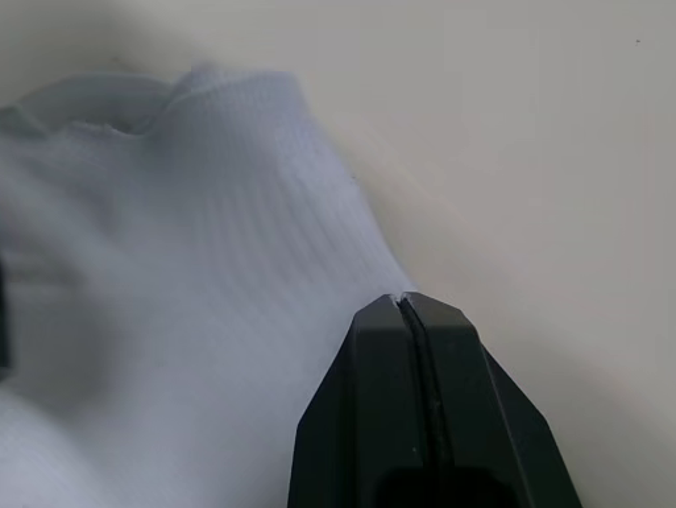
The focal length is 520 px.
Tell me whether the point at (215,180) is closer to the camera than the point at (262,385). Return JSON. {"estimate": false}
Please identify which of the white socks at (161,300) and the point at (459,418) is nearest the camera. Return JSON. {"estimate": "point at (459,418)"}
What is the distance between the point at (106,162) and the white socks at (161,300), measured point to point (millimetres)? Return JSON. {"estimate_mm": 43}
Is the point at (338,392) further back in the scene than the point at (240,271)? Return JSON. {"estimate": false}
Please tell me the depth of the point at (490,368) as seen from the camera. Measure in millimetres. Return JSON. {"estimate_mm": 68}
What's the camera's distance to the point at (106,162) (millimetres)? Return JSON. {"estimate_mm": 127}
